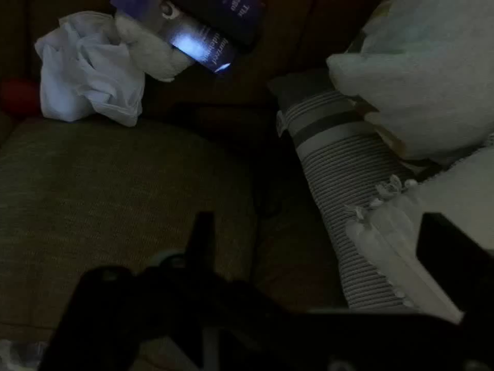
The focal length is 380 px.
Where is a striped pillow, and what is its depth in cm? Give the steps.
Position in the image: (338, 170)
Edges: (316, 204), (406, 167)
Size in pixels = sqrt((406 - 316)**2 + (204 - 167)**2) = 97 px
Actual size ~ 15.9 cm
Distance = focal length * actual size / size in pixels = 380 * 15.9 / 97 = 62.3 cm
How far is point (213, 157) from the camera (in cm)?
75.4
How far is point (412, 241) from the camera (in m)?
0.44
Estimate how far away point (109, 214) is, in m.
0.61
